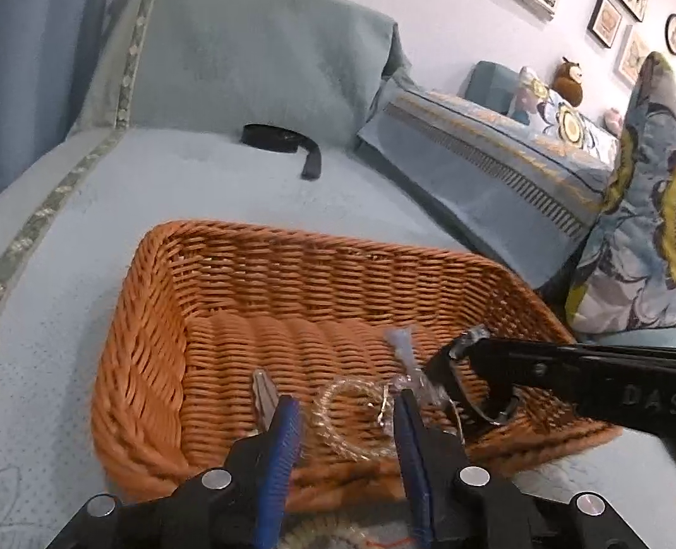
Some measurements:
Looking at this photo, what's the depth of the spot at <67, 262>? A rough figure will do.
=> about 283 mm
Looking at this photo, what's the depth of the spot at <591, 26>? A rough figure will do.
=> about 1222 mm
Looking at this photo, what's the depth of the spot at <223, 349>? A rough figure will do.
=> about 227 mm
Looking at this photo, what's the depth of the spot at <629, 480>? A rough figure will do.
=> about 220 mm
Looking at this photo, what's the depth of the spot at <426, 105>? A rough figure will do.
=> about 862 mm
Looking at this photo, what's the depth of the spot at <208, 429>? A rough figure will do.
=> about 177 mm
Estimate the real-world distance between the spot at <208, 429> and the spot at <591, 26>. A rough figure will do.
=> about 2022 mm
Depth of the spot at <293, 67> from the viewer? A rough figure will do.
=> about 916 mm
